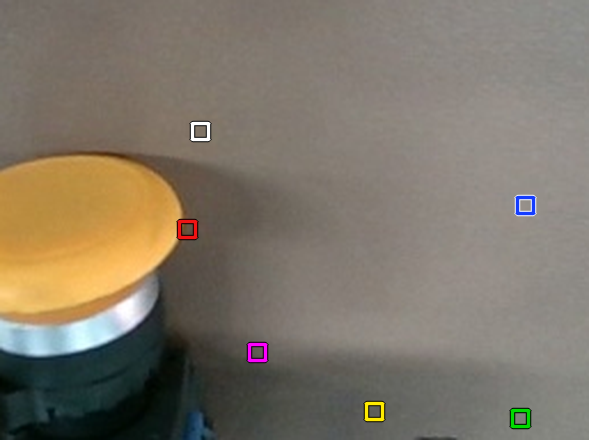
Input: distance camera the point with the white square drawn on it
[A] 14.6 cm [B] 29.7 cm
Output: [A]
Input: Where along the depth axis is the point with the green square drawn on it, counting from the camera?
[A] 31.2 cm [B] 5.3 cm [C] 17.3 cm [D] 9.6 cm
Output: [C]
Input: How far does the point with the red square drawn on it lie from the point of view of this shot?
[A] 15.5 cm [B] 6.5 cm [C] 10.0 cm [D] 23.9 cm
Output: [A]
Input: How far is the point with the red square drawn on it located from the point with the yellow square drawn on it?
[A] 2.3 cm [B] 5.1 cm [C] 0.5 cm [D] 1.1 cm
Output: [B]
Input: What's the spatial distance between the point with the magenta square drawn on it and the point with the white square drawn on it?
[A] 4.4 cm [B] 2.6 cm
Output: [A]
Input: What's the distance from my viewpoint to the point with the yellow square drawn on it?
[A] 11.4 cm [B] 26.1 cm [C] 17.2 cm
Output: [C]
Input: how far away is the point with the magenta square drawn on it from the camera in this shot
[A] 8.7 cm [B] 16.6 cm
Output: [B]
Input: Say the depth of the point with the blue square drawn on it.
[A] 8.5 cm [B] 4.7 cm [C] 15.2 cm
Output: [C]
